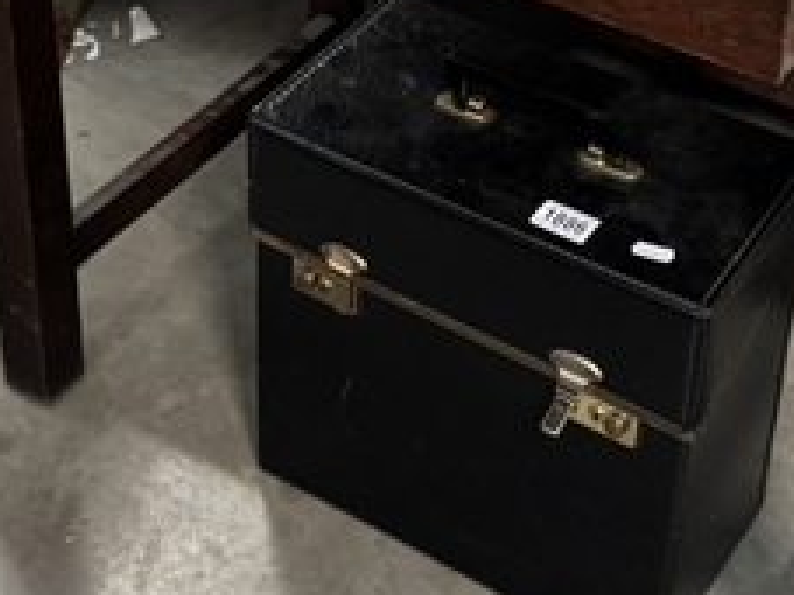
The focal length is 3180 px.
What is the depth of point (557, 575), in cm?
193.9
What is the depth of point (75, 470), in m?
2.060
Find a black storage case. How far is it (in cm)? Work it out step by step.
Position in the image: (512, 306)
Edges: (337, 40), (708, 586)
Size in the image = sqrt((708 - 337)^2 + (586 - 40)^2) = 660 px
Real size ≈ 39.5 cm
Depth = focal length * real size / size in the image = 3180 * 39.5 / 660 = 190.3 cm
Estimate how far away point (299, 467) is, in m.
2.043
